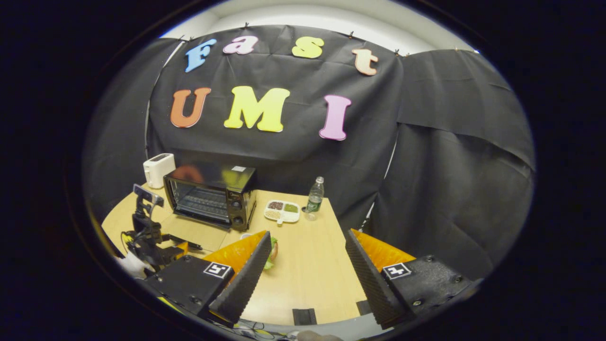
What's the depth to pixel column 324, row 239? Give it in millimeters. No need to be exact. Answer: 563 millimetres.
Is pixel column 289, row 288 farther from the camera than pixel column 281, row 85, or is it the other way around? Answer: Pixel column 281, row 85.
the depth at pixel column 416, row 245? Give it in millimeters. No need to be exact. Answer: 562 millimetres.
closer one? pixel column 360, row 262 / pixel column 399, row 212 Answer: Pixel column 360, row 262.
